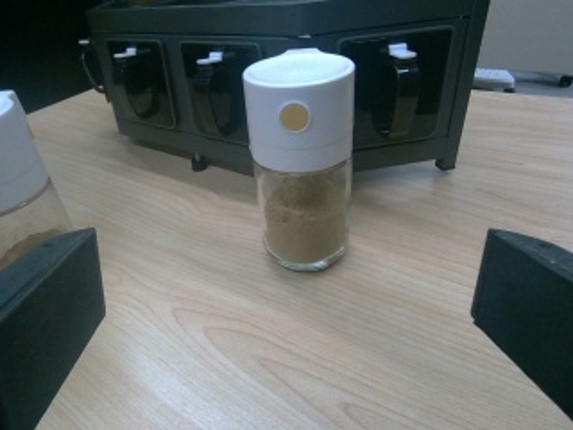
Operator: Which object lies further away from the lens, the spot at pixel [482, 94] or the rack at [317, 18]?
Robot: The spot at pixel [482, 94].
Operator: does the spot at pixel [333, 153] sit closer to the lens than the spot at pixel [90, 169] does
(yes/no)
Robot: Yes.
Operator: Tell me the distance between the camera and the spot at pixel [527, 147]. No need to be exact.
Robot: 39 cm.
